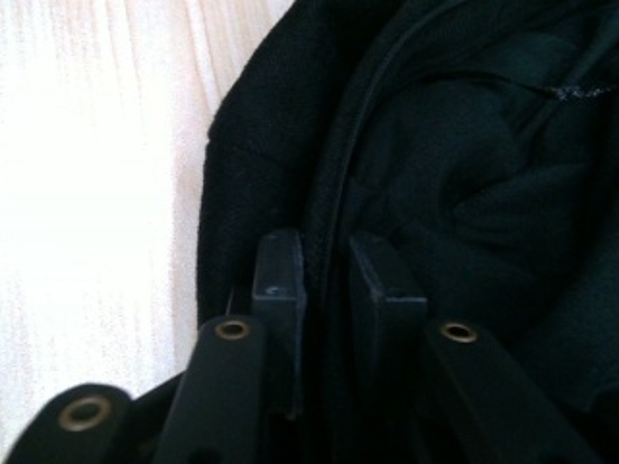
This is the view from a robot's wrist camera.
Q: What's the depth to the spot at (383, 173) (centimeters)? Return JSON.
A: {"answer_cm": 13}
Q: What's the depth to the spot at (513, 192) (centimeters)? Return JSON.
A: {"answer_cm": 14}
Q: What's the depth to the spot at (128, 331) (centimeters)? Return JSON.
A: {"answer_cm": 11}
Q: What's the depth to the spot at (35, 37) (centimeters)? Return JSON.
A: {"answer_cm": 12}
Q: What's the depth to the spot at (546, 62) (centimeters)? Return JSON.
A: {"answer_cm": 15}
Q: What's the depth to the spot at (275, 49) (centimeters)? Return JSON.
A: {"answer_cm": 9}
